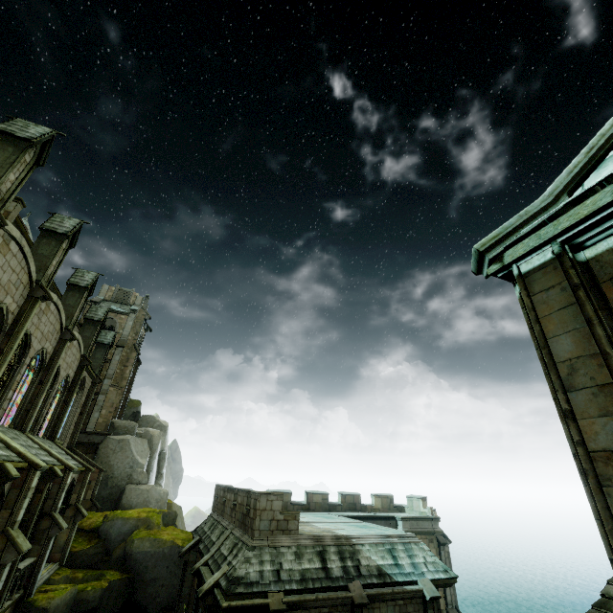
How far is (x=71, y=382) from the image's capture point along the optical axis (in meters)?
24.4

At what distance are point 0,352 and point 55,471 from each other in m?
6.37

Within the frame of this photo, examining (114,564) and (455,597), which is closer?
(114,564)

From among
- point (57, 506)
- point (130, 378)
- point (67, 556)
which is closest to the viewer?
point (57, 506)

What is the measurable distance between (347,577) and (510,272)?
16.2 meters

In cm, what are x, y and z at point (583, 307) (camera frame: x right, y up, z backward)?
(294, -2, -325)

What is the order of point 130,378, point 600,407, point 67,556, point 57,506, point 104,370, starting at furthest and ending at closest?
point 130,378, point 104,370, point 67,556, point 57,506, point 600,407

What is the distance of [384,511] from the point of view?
31.0 meters

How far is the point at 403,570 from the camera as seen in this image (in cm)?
1518

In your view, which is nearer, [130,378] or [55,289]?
[55,289]

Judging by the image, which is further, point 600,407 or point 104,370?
point 104,370

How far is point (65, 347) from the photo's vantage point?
66.9 feet

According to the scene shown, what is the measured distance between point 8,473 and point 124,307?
30522 mm

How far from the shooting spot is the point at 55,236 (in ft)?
55.8

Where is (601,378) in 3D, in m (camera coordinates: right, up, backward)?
(2.90, -0.71, -3.01)

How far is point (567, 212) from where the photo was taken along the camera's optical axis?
3568mm

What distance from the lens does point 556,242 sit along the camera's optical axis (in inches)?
145

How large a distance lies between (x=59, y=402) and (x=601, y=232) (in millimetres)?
30794

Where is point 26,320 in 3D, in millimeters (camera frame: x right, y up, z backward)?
(-13761, -682, -15055)

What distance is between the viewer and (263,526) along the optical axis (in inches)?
578

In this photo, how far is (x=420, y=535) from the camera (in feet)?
88.0

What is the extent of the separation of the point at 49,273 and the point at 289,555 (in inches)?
742

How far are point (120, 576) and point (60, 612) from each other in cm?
488
